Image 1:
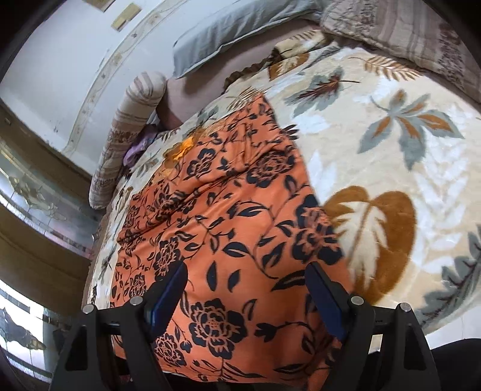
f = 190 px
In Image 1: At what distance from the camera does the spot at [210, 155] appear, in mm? roughly 318 mm
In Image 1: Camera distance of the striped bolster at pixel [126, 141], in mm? roughly 598 mm
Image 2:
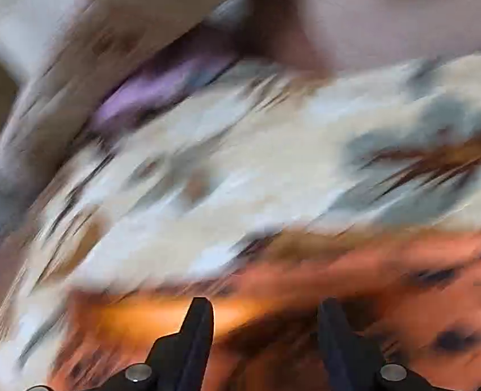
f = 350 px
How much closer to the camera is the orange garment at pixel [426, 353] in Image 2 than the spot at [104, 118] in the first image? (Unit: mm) 685 mm
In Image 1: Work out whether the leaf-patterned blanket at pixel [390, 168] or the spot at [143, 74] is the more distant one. the spot at [143, 74]
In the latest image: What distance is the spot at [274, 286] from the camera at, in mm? roughly 197 mm
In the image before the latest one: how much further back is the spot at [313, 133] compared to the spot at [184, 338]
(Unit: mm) roughly 48 mm
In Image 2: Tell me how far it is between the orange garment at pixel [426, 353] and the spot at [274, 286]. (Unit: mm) roughly 95 mm
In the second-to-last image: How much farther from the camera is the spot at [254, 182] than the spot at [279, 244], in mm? roughly 70 mm
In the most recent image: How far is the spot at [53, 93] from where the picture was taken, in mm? roughly 392 mm
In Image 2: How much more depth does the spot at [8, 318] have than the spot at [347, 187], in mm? roughly 161 mm
